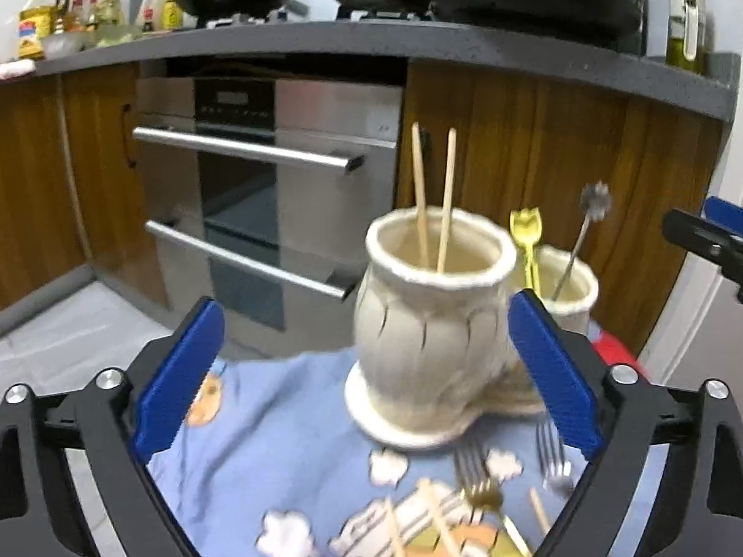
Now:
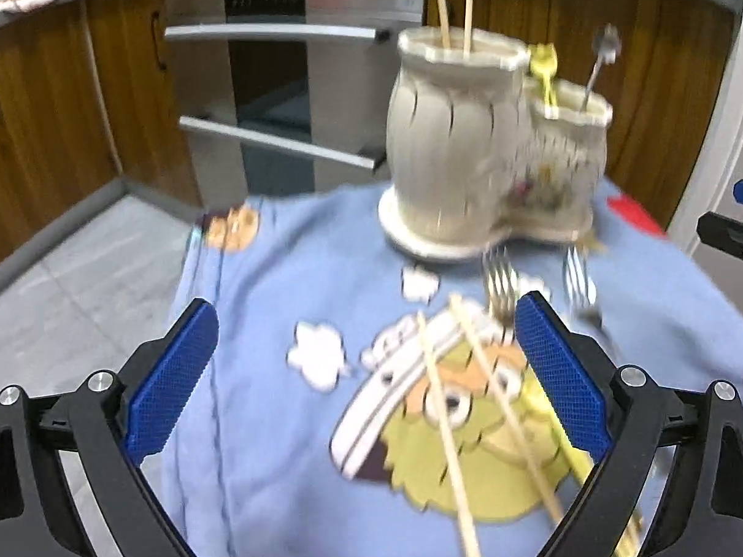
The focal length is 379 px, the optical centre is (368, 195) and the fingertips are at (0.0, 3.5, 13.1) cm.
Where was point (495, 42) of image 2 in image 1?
[475, 220]
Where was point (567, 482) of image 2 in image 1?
out of view
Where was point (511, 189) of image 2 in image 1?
[485, 384]
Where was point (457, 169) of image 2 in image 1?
[429, 381]
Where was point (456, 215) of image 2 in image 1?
[427, 411]
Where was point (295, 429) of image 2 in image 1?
out of view
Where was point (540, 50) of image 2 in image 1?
[524, 216]
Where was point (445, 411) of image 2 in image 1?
out of view
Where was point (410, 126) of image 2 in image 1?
[378, 338]
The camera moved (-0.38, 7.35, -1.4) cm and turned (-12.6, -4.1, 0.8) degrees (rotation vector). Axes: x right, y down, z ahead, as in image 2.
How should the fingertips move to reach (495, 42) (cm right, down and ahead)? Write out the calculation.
In image 1: (475, 220)
Lens distortion: too large to triangulate
Depth ≈ 23.3 cm
Right of the camera ≈ 8.7 cm
Down from the camera ≈ -10.5 cm
From the fingertips = (right, down, depth) - fingertips = (8.7, -10.5, 23.3) - (0.0, 3.5, 13.1) = (8.7, -14.0, 10.2) cm
Between the fingers? no
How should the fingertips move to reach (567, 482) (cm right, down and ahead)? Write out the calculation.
In image 1: out of view, so can't triangulate
Depth ≈ 13.1 cm
Right of the camera ≈ 10.2 cm
Down from the camera ≈ 14.7 cm
From the fingertips = (right, down, depth) - fingertips = (10.2, 14.7, 13.1) - (0.0, 3.5, 13.1) = (10.2, 11.2, 0.0) cm
Between the fingers? no
